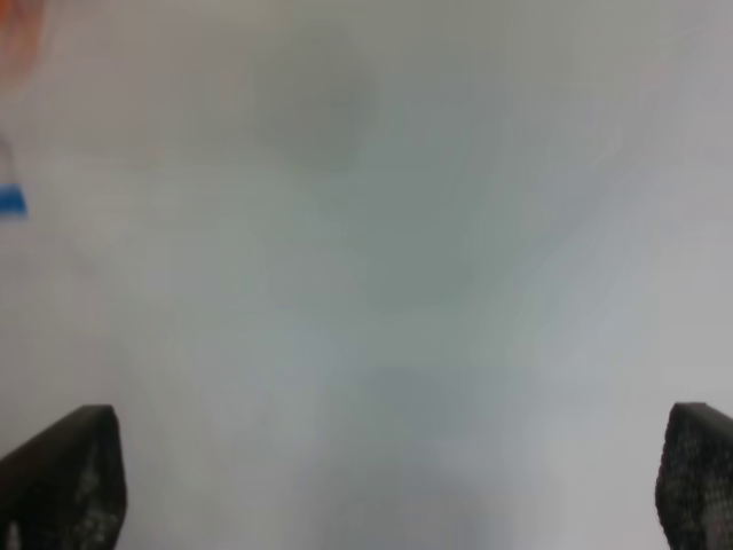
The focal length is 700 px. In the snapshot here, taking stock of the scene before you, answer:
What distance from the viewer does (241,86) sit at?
30.8 cm

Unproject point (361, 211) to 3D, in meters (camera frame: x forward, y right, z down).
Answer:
(0.317, -0.003, -0.030)

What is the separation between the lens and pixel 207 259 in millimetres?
329

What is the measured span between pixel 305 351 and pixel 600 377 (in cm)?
13.9

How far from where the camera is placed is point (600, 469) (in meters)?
0.337

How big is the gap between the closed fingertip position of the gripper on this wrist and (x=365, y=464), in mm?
233

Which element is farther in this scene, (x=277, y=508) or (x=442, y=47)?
(x=277, y=508)

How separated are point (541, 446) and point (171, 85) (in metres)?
0.238

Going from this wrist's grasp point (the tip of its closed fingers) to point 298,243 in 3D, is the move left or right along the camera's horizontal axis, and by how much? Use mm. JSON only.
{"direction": "left", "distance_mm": 35}

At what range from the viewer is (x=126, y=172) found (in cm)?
32.2

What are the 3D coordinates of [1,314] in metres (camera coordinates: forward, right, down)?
(0.344, -0.179, 0.019)

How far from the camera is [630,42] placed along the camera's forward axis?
0.954 feet

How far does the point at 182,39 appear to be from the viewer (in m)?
0.304

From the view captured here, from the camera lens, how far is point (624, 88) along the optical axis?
29.5 cm

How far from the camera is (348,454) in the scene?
34.4cm

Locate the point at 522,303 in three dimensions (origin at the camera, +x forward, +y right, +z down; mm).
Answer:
(320, 70, 12)

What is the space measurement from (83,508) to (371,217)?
219 mm

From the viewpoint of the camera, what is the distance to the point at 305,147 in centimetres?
31.2

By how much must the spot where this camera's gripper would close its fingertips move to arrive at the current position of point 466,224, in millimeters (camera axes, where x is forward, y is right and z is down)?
(193, 41, -53)

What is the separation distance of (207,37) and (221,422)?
0.180 m

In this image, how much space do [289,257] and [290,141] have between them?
5.3 centimetres

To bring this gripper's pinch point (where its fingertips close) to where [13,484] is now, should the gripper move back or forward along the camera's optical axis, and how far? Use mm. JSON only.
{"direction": "back", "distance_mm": 27}

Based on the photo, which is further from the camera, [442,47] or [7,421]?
[7,421]

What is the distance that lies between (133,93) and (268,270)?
0.324 feet
